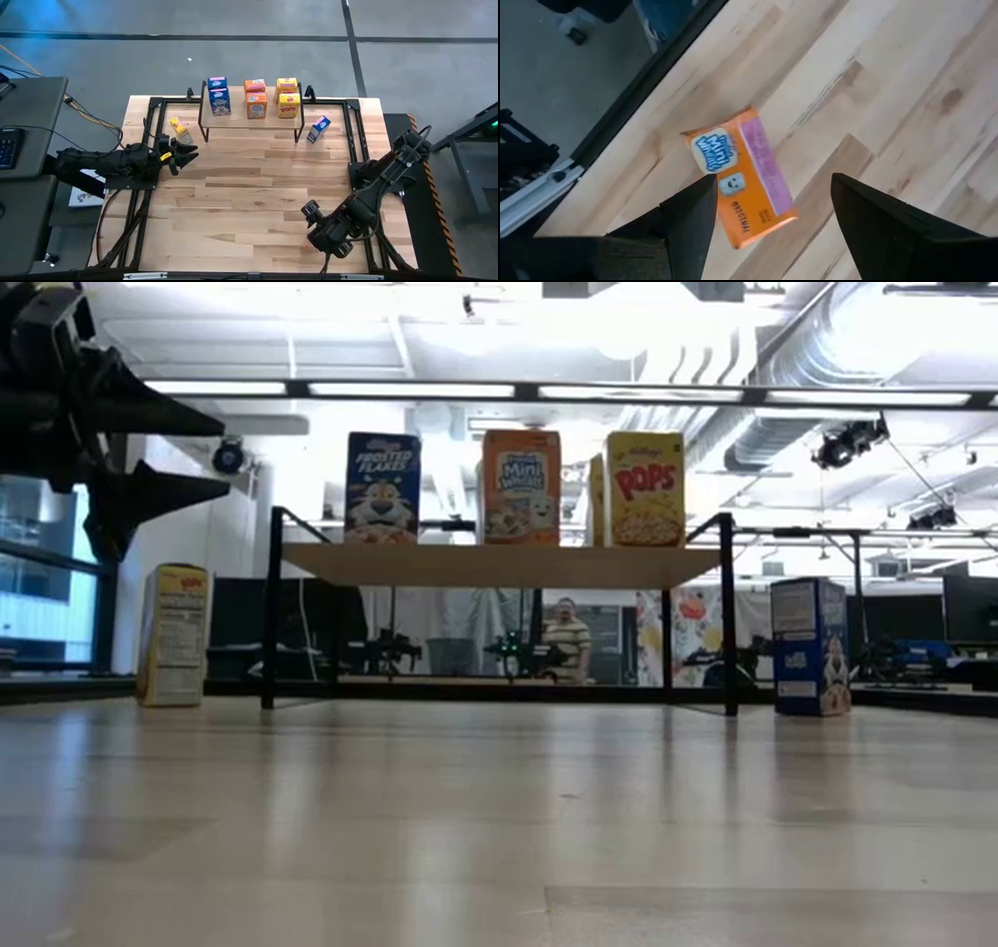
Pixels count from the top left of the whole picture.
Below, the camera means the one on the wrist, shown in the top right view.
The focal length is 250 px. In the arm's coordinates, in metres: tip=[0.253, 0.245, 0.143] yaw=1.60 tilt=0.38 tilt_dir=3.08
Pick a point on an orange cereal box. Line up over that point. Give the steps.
Orange cereal box: pixel (739, 176)
Where the gripper would land: (770, 174)
Gap right in the picture ≈ -0.018 m
Gap up in the picture ≈ -0.001 m
Picture right, in the arm's axes = (cos(yaw), sin(yaw)) = (cos(1.60), sin(1.60)) = (-0.029, 1.000)
Picture up, in the arm's axes = (-sin(yaw), cos(yaw)) = (-1.000, -0.029)
Move = gap right * picture right + gap up * picture up = -0.018 * (-0.029, 1.000) + (-0.001) * (-1.000, -0.029) = (0.002, -0.018) m
New position = tip + move = (0.253, 0.245) + (0.002, -0.018) = (0.255, 0.227) m
Length of the move = sqrt(0.002^2 + (-0.018)^2) = 0.018 m
Already lined up (within 0.02 m)? 0.018 < 0.02, so yes
